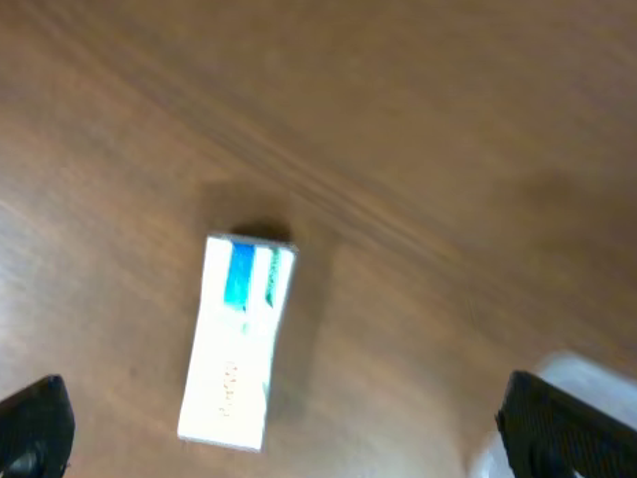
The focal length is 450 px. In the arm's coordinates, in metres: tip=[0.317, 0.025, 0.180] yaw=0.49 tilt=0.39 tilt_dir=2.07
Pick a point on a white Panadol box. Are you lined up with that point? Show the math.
White Panadol box: at (249, 264)
Spot straight below the gripper: (289, 283)
Offset right in the image: about -0.023 m
Offset up in the image: about 0.011 m
Image right, in the arm's axes = (cos(yaw), sin(yaw)) = (cos(0.49), sin(0.49)) = (0.882, 0.471)
Image up, in the arm's axes = (-sin(yaw), cos(yaw)) = (-0.471, 0.882)
Move = offset right * image right + offset up * image up = -0.023 * (0.882, 0.471) + 0.011 * (-0.471, 0.882) = (-0.025, -0.001) m
Target = tip + move = (0.317, 0.025) + (-0.025, -0.001) = (0.292, 0.024) m
Distance to move = sqrt((-0.025)^2 + (-0.001)^2) = 0.025 m
Lined up (within 0.02 m)? 0.025 >= 0.02, so no
